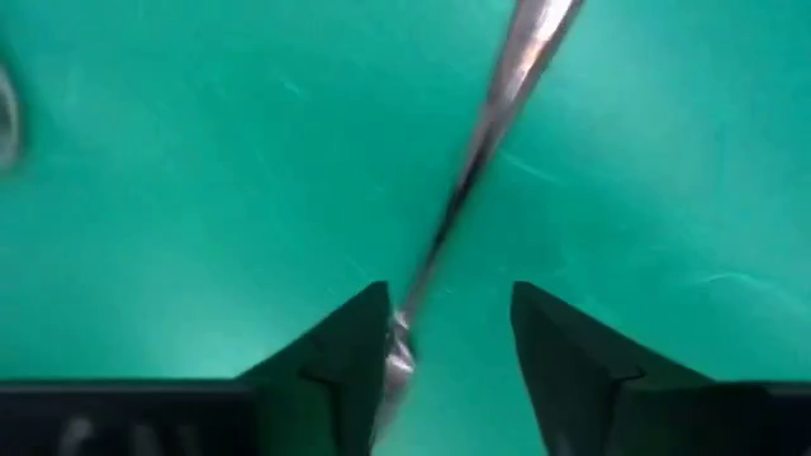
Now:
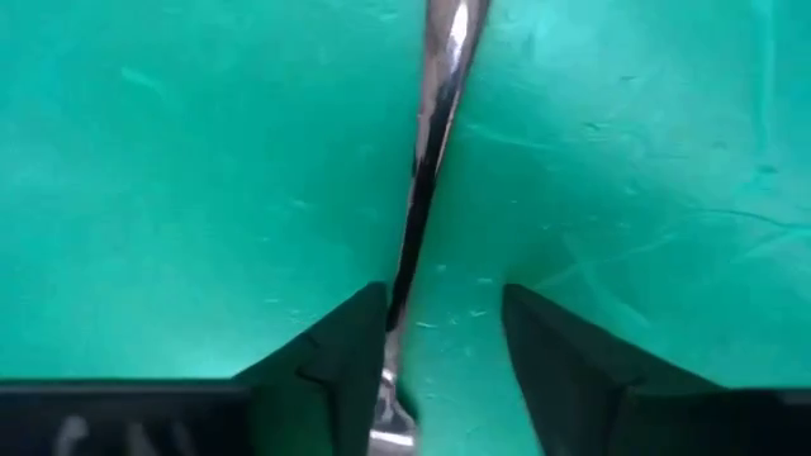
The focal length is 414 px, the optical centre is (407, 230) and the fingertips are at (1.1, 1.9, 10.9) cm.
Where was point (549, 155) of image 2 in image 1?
[559, 187]
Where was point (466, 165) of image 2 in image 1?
[495, 186]
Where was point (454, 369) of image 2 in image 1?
[459, 324]
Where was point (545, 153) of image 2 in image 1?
[557, 185]
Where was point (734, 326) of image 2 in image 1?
[678, 326]
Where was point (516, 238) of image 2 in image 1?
[525, 243]
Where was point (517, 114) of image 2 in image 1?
[545, 153]
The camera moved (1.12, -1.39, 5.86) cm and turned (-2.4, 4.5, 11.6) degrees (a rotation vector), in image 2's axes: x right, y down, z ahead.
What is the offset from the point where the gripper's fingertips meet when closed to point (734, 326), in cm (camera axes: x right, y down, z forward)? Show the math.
In image 1: (678, 326)
Lens distortion: small
Corrected for the turn = (678, 326) rotated by (2.4, -4.5, -11.6) degrees = (644, 254)
Disparity in x = 644 − 734 = -90 px
Pixels from centre = 644 − 407 = 237 px
Depth = (focal length × move right − pixels from centre × move ahead) / disparity = (414 × 1.12 − 237 × 5.86) / (-90) = (463.68 − 1388.82) / (-90) = -925.14 / (-90) = 10.3 cm
Right of the camera = (x − centre x) × depth / focal length = (734 − 407) × 10.3 / 414 = 8.1 cm
Down from the camera = (y − centre y) × depth / focal length = (326 − 230) × 10.3 / 414 = 2.4 cm
Offset = (right, down, depth) − fingertips = (8.1, 2.4, 10.3) − (1.1, 1.9, 10.9) = (7.0, 0.5, -0.6) cm
Between the fingers? no
